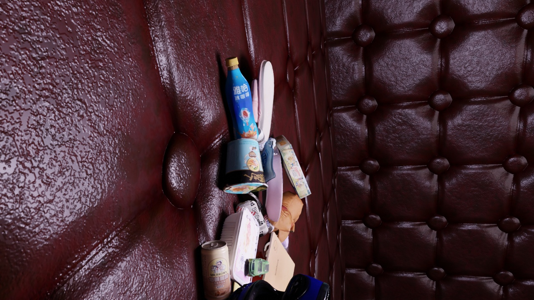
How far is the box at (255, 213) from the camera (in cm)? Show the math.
Opposite edges: (241, 196), (263, 235)
Real size ≈ 12.5 cm
Size in the image = √((263 - 241)² + (235 - 196)²) = 45 px
Focal length ≈ 380 px
Distance = focal length × real size / size in the image = 380 × 12.5 / 45 = 105.6 cm
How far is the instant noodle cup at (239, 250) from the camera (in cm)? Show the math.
Opposite edges: (244, 207), (234, 280)
Real size ≈ 18.0 cm
Size in the image = √((244 - 234)² + (280 - 207)²) = 74 px
Distance = focal length × real size / size in the image = 380 × 18.0 / 74 = 92.4 cm
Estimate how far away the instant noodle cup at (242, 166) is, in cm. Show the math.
Opposite edges: (245, 138), (245, 193)
Real size ≈ 13.7 cm
Size in the image = 193 - 138 = 55 px
Distance = focal length × real size / size in the image = 380 × 13.7 / 55 = 94.7 cm
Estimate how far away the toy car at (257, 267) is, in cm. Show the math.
Opposite edges: (246, 266), (269, 266)
Real size ≈ 5.4 cm
Size in the image = 269 - 246 = 23 px
Distance = focal length × real size / size in the image = 380 × 5.4 / 23 = 89.2 cm
